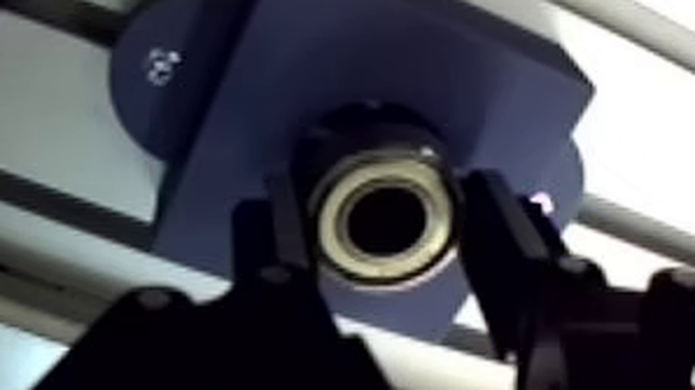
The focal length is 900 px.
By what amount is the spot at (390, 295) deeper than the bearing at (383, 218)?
About 2.7 cm.
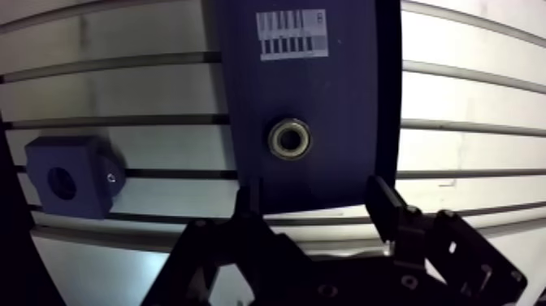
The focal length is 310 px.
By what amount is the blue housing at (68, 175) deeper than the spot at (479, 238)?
About 15.0 cm.
